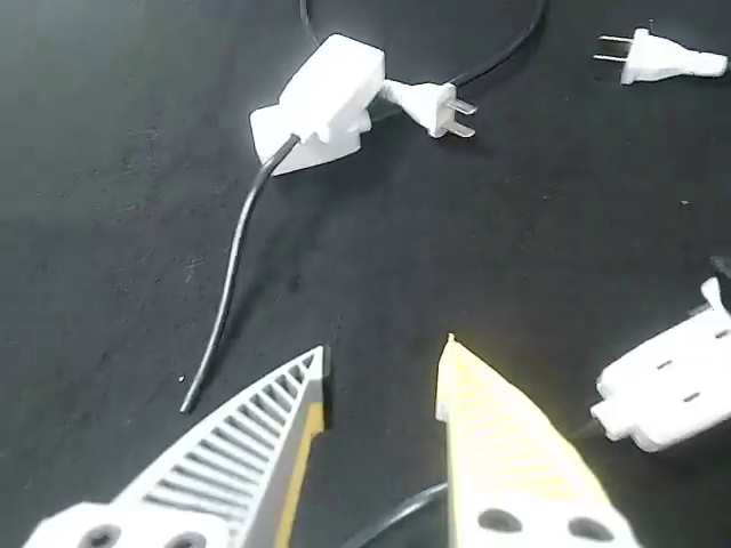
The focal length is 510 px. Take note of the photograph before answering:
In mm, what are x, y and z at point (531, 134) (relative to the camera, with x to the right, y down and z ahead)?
(84, -69, 258)

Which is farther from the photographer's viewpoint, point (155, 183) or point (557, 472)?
point (155, 183)

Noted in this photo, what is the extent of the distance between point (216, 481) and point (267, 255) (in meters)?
0.179

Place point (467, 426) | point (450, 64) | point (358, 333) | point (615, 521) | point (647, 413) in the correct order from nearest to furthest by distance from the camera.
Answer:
point (615, 521), point (467, 426), point (647, 413), point (358, 333), point (450, 64)

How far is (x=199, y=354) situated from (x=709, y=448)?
209 mm

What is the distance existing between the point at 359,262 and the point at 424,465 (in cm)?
9.6

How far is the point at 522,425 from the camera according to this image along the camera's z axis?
101mm

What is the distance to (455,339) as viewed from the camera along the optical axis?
218mm

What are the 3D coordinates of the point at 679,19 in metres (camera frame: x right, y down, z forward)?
(0.166, -0.133, 0.271)

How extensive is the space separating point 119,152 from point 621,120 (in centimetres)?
28.5

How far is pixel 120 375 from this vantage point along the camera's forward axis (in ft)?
0.811

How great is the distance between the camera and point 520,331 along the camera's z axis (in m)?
0.213

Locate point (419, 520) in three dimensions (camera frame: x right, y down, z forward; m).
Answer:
(0.021, 0.090, 0.190)

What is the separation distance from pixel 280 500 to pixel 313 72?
0.220m

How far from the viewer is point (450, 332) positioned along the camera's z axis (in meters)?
0.219

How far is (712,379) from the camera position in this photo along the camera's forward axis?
162mm

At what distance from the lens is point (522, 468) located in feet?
0.297

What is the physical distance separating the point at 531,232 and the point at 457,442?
0.154 m

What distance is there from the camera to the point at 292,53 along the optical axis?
32.7 centimetres

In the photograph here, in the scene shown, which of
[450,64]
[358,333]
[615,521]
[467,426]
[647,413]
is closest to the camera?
[615,521]

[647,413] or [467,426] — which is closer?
[467,426]

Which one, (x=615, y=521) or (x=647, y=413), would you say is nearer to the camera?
(x=615, y=521)

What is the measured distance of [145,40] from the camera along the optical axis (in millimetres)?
366
